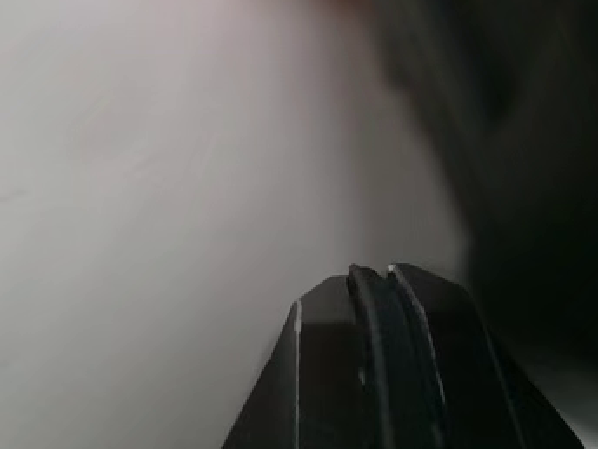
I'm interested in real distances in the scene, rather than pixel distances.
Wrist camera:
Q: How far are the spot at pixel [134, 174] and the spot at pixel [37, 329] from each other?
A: around 1.1 in
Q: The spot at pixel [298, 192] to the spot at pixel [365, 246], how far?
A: around 0.6 in
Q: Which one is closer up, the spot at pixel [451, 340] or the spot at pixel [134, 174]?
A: the spot at pixel [451, 340]
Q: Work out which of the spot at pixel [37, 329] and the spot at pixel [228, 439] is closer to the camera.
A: the spot at pixel [228, 439]
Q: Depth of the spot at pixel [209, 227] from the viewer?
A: around 4.2 in
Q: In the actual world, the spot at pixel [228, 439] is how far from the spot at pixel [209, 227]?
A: around 1.9 in
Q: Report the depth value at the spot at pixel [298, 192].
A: around 4.3 in
